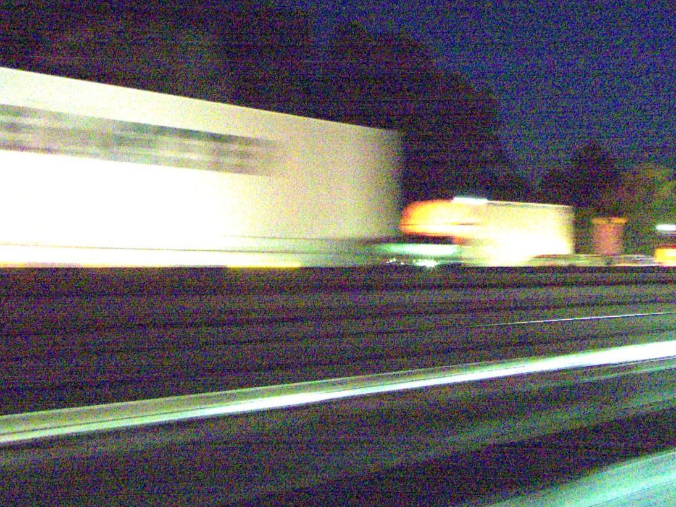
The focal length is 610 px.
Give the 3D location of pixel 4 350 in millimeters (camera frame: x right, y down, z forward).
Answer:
(-1791, 498, 3166)

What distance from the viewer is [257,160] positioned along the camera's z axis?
1212 centimetres

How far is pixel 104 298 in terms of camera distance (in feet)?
11.6

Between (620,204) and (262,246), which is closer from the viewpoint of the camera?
(262,246)

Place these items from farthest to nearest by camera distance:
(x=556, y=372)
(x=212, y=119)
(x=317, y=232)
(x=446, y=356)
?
(x=317, y=232)
(x=212, y=119)
(x=556, y=372)
(x=446, y=356)

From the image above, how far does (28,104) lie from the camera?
9708mm

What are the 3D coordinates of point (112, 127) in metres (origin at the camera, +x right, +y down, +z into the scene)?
(-3.97, -2.13, 10.47)

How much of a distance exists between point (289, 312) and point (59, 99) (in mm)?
7692

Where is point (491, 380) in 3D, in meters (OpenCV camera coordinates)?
(1.43, 1.15, 5.80)

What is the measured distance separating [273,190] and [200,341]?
340 inches

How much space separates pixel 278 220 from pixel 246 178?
1.04 meters

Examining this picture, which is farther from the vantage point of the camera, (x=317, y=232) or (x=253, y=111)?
(x=317, y=232)

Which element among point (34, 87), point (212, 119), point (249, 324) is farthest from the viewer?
point (212, 119)

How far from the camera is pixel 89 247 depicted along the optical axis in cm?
1027

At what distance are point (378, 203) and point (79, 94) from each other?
6597 mm

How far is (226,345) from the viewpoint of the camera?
3.97m

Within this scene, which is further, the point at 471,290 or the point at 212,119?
the point at 212,119

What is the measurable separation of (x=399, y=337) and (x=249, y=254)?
7.60 meters

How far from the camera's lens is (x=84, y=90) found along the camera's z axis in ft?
33.4

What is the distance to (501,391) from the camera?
5.78m

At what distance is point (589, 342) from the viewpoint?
6220mm

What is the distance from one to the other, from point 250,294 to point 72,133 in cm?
755

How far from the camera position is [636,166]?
185 feet
